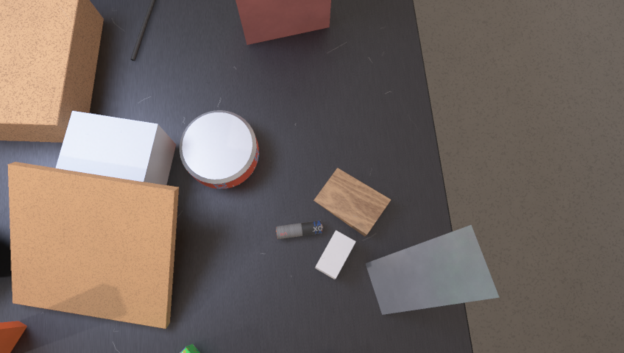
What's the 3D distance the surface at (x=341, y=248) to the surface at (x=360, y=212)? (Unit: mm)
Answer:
49
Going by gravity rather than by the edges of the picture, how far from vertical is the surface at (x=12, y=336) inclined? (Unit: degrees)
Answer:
0
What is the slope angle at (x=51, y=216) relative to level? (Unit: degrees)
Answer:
29
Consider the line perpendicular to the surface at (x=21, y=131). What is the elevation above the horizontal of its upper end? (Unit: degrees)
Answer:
0
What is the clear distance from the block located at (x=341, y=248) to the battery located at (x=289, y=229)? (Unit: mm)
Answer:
12
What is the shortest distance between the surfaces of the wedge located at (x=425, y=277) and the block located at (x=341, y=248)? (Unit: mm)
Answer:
22
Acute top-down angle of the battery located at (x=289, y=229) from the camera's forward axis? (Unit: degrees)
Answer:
81
